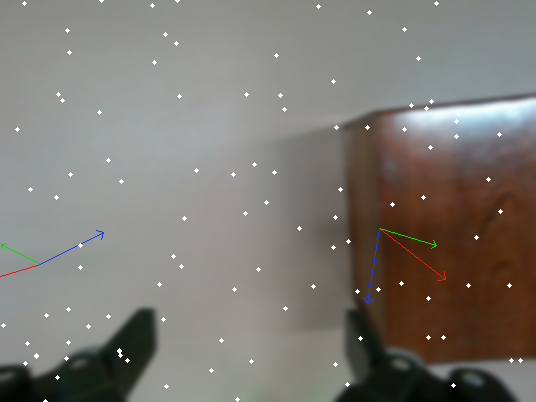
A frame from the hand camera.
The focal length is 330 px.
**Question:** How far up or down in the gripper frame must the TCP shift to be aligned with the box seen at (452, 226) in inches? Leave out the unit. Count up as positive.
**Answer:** 0.5

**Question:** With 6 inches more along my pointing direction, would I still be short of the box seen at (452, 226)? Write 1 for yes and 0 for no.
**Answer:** 1

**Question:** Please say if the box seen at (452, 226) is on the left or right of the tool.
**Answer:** right

